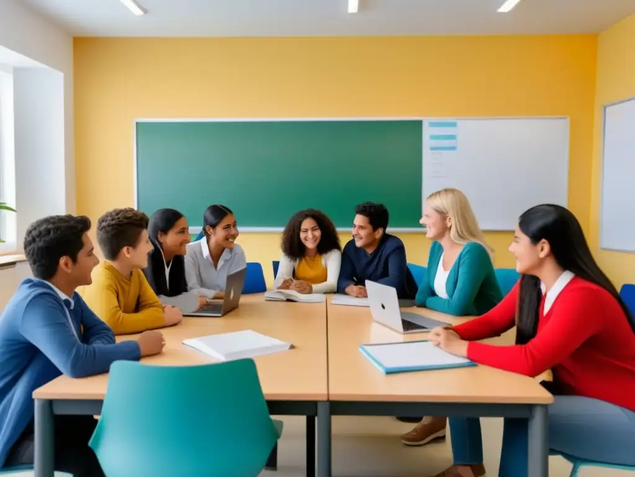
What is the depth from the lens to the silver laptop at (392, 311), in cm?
208.0
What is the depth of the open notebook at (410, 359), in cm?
159.0
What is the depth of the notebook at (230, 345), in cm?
173.0
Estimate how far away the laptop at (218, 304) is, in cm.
239.6
